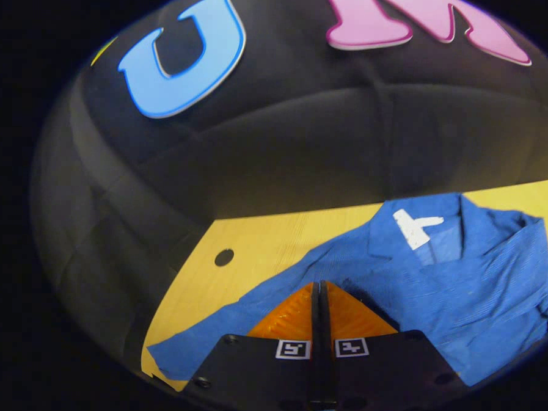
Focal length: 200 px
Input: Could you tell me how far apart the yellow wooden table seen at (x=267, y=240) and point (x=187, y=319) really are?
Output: approximately 26.5 centimeters
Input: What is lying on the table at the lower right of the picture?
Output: A blue shirt
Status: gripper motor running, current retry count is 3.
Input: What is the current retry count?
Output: The current retry count is 3.
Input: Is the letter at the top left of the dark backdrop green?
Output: No, the letter at the top left is light blue.
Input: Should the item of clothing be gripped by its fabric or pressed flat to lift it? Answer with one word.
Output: Gripped
